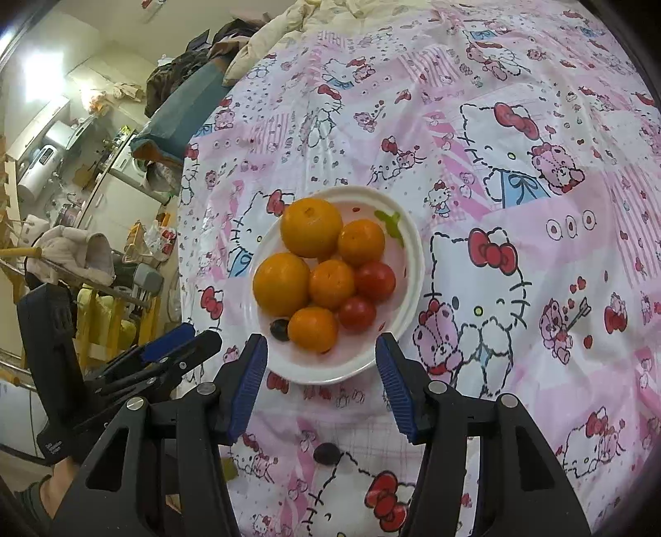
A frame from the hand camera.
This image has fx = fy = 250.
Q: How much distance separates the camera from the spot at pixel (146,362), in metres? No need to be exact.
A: It's 0.18 metres away.
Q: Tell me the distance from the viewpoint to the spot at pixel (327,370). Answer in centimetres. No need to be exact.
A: Estimated at 20 centimetres.
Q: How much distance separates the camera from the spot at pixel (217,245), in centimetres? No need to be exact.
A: It's 35 centimetres away.
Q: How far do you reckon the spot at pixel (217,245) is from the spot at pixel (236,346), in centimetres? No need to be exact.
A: They're about 15 centimetres apart.
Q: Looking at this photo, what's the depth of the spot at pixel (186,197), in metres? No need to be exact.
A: It's about 0.44 metres away.
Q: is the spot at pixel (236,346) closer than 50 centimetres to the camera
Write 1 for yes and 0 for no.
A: 1
